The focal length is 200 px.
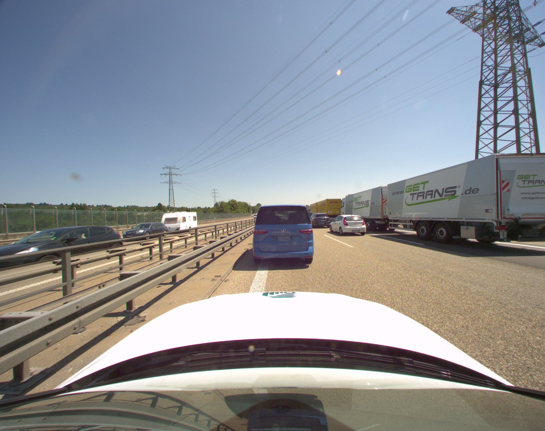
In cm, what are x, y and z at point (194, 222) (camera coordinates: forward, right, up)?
(2717, -1086, -113)

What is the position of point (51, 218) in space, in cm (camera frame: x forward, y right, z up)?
(2173, -2394, -41)

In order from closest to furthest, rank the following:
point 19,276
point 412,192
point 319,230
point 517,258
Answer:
point 19,276
point 517,258
point 412,192
point 319,230

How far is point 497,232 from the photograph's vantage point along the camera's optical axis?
773 centimetres

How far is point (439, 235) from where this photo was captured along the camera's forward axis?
34.1 feet

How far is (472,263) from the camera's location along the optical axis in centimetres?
600

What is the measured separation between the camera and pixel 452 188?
950cm

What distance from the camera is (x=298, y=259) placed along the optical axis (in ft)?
22.1

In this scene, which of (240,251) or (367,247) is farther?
(367,247)

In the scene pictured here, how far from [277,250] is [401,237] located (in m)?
10.4

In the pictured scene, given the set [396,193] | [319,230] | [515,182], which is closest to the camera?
[515,182]

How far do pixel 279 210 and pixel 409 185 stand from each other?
34.4 ft

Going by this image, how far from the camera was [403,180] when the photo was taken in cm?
1303

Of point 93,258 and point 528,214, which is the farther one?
point 528,214

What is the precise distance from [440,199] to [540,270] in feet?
18.1

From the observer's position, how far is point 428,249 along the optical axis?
8471 millimetres

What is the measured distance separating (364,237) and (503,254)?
6256 mm

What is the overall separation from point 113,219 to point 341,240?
3265 cm

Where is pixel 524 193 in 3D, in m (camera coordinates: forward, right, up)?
(7.49, 9.11, 0.75)

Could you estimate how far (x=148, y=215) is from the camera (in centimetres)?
3782

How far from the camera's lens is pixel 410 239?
11923 mm

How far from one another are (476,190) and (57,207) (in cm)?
3454

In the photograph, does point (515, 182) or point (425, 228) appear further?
point (425, 228)
